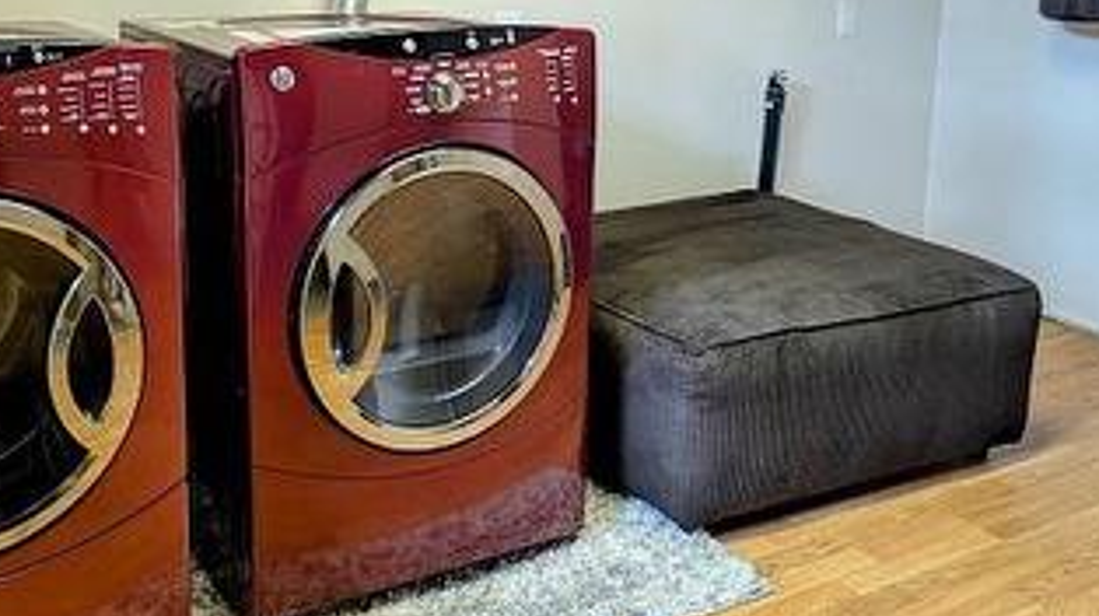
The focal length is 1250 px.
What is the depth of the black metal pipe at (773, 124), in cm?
374.6
